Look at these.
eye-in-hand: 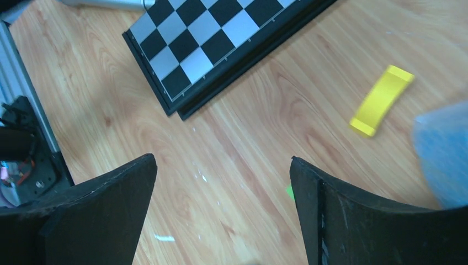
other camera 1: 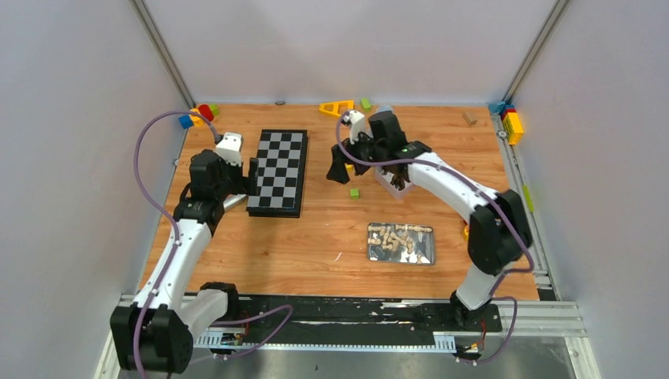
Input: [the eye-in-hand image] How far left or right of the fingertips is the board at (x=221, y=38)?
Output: 8 mm left
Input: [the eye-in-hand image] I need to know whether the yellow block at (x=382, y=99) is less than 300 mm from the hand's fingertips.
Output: Yes
